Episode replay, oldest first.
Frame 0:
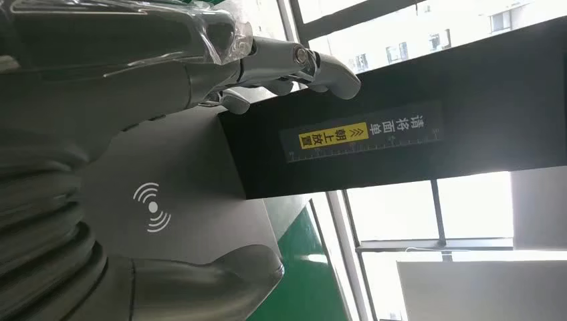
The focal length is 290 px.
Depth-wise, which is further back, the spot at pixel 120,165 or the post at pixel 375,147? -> the post at pixel 375,147
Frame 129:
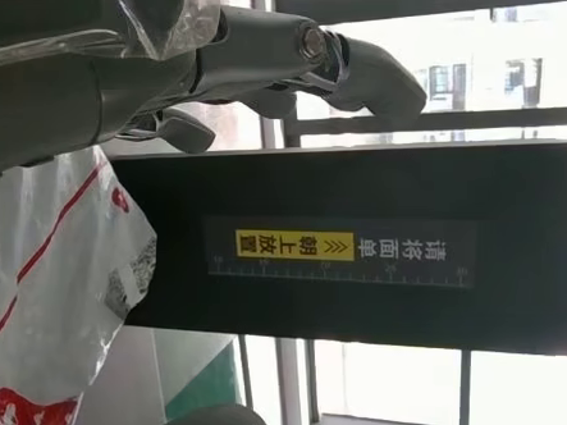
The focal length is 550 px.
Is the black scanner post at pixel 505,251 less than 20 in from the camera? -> yes
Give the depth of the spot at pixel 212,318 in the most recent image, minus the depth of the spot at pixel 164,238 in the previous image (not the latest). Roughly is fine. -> 5 in
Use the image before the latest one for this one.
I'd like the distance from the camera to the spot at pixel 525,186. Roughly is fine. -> 51 in
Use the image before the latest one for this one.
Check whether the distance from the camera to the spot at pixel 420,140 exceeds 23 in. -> no
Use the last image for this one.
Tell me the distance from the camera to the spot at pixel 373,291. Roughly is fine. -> 16 in
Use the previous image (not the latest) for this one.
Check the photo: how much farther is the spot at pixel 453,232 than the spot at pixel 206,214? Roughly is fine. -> 49 in
